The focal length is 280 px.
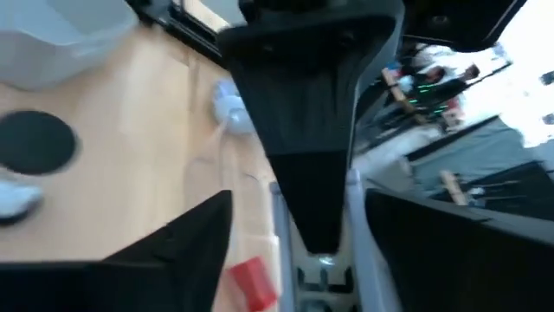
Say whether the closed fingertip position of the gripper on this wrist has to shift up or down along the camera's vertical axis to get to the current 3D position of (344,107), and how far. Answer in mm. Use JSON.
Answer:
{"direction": "up", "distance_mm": 34}

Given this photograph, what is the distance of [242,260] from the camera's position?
382 millimetres

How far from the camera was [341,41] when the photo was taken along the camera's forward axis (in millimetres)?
86

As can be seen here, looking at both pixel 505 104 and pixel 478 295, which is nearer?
pixel 478 295

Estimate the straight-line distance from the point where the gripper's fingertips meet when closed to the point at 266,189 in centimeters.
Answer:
39.0

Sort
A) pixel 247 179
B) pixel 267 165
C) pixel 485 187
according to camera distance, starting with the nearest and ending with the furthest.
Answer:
pixel 247 179, pixel 267 165, pixel 485 187

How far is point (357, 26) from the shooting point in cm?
8.2

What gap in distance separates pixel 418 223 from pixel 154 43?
49.9 centimetres

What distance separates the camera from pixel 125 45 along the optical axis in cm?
41.3

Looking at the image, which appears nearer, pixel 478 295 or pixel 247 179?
pixel 478 295

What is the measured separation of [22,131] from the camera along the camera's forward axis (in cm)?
17.4

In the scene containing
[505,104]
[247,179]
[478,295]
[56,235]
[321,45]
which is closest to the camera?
[478,295]

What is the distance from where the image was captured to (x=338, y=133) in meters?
0.095

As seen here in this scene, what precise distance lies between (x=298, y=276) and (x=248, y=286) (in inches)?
9.55

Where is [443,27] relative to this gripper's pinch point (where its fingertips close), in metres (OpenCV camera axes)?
(0.068, -0.079, 0.021)

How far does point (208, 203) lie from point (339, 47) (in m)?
0.065

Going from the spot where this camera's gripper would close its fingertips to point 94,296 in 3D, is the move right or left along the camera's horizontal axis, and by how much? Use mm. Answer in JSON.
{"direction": "left", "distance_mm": 35}

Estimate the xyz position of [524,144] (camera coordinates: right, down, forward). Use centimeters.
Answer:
(272.1, -12.3, 304.8)

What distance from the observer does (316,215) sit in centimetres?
10.0

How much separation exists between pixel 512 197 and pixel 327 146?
370.1 cm

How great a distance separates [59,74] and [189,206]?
0.661 ft

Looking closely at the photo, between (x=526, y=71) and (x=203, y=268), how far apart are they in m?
4.204

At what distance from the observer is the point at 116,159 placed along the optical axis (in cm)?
31.8

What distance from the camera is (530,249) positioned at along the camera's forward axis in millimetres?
46

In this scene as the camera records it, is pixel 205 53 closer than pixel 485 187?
Yes

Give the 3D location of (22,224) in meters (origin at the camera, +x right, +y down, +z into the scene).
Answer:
(-0.210, 0.057, 0.230)

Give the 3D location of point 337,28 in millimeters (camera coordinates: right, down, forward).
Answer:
(18, -38, 83)
